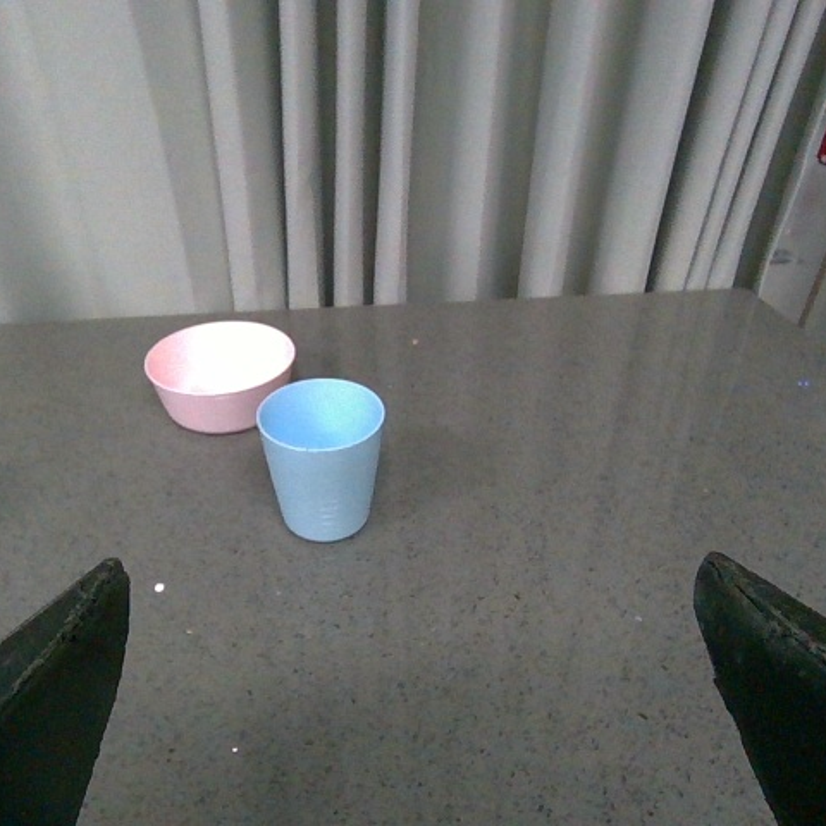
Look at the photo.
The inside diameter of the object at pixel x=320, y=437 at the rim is 2.8 inches.
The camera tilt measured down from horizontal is 33°.
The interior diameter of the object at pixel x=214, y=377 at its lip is 4.3 inches.
